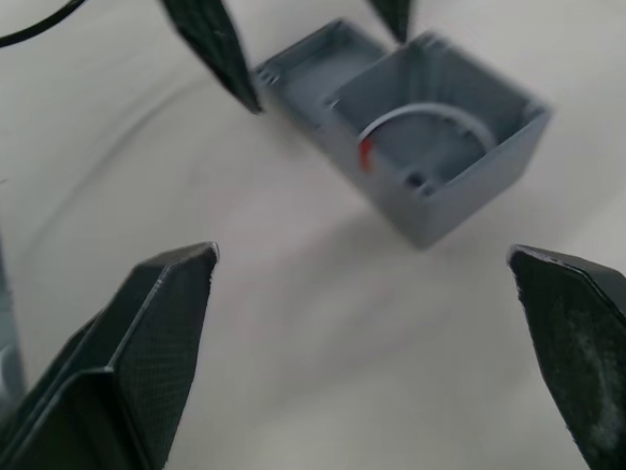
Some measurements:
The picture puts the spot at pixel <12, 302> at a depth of 21.8 cm.
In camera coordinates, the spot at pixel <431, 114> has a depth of 21.6 cm.
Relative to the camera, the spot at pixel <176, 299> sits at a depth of 7.7 cm.
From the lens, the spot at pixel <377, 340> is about 17.0 cm away.
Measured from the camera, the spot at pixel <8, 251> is 23.3 cm away.
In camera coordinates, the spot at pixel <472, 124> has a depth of 20.1 cm.
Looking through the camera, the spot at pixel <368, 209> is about 20.5 cm away.
